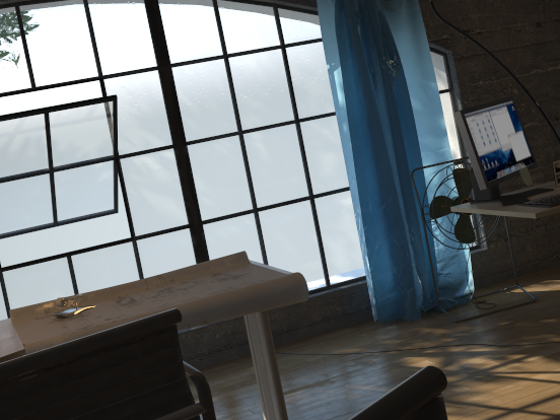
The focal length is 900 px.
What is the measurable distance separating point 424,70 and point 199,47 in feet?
42.7

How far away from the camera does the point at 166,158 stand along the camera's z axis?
16.6m

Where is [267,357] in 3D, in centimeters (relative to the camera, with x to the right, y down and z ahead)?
(-4, 50, 309)

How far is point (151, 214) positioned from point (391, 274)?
475 inches

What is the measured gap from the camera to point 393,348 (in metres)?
4.44

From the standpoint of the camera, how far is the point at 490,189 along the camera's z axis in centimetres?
359

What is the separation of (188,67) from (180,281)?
47.5 ft

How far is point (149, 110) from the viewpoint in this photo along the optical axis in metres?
17.4

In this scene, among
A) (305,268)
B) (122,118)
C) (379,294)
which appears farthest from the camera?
(122,118)

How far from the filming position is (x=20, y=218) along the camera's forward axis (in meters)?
17.5

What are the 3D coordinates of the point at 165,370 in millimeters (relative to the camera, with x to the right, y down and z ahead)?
(-271, 380, 2138)

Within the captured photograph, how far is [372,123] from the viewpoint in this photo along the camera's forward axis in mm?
4742

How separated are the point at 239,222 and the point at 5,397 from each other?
45.3 ft

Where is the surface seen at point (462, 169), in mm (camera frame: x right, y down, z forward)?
(968, -216, 4805)

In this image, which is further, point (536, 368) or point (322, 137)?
point (322, 137)

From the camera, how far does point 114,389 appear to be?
6.77 feet

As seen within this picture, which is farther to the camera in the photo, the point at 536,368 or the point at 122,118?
the point at 122,118

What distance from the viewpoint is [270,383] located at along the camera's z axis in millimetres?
3119

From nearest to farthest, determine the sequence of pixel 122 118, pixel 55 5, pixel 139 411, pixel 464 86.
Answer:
pixel 139 411
pixel 464 86
pixel 122 118
pixel 55 5

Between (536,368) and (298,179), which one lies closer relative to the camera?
(536,368)

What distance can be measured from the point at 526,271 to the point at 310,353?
1.57 meters

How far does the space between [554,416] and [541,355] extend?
2.26 feet

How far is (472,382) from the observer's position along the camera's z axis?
12.4 feet
